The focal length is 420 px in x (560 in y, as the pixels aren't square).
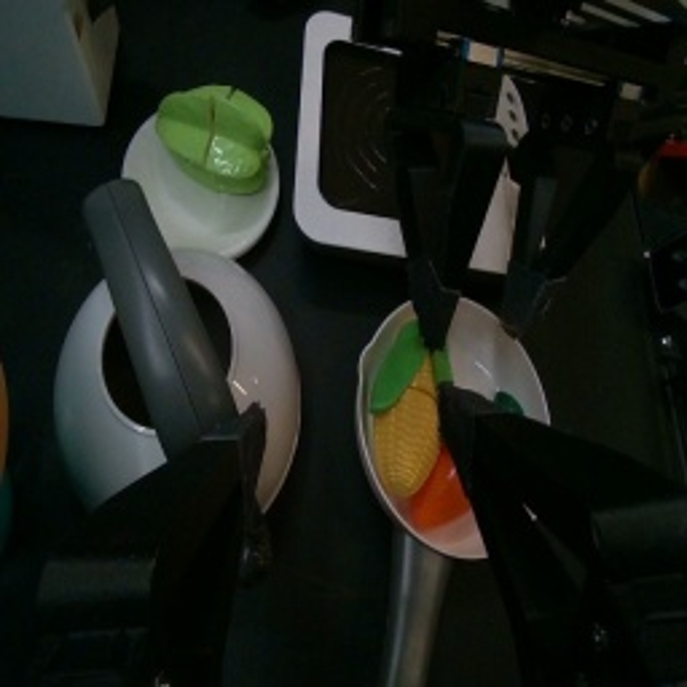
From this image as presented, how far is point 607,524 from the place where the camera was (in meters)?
0.072

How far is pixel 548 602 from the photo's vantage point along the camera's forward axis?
0.335 feet

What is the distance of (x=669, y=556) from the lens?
0.072m

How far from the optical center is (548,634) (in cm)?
10.0

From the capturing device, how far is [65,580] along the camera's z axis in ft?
0.226

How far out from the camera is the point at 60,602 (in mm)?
68

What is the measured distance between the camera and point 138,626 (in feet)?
0.225

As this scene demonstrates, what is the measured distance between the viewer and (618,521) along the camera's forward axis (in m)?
0.073

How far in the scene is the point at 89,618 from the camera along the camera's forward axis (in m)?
0.068
